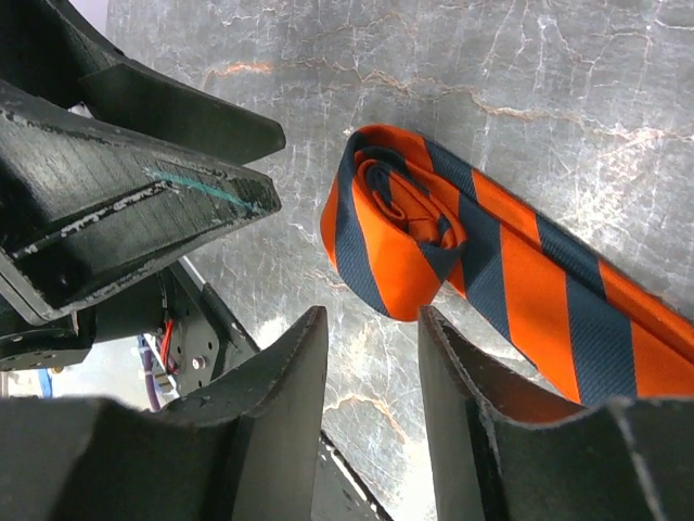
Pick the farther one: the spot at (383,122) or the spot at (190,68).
the spot at (190,68)
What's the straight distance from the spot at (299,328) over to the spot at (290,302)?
169 mm
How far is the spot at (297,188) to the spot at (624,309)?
182 mm
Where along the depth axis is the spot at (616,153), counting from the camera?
148 mm
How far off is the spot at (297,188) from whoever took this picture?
272 mm
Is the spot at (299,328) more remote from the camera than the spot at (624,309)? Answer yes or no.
no
